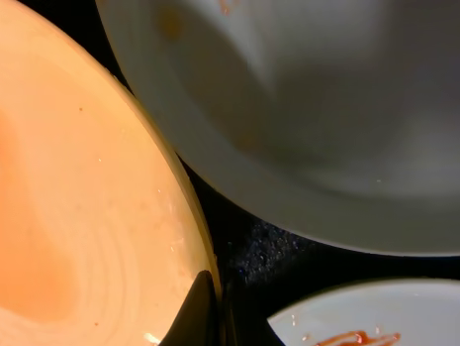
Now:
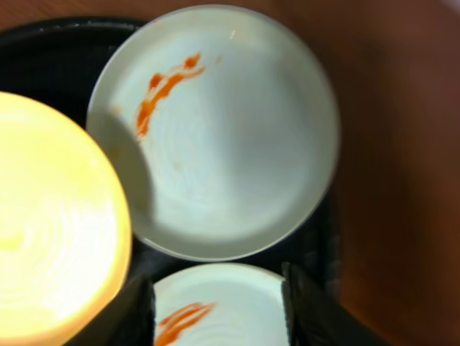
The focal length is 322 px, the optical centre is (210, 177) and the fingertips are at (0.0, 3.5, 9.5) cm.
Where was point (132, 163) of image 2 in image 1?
[207, 40]
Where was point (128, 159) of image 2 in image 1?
[198, 34]
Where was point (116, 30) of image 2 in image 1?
out of view
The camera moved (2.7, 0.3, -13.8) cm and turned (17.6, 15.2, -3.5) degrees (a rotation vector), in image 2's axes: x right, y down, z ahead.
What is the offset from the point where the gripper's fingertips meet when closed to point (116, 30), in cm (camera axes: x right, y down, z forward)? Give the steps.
Same point in image 1: out of view, so can't triangulate
Depth by eye ~ 24.6 cm
Right of the camera = (x - centre x) * depth / focal length = (116 - 210) * 24.6 / 322 = -7.2 cm
Down from the camera = (y - centre y) * depth / focal length = (30 - 177) * 24.6 / 322 = -11.2 cm
From the fingertips = (right, down, depth) - fingertips = (-7.2, -11.2, 24.6) - (0.0, 3.5, 9.5) = (-7.2, -14.7, 15.1) cm
Between the fingers? no
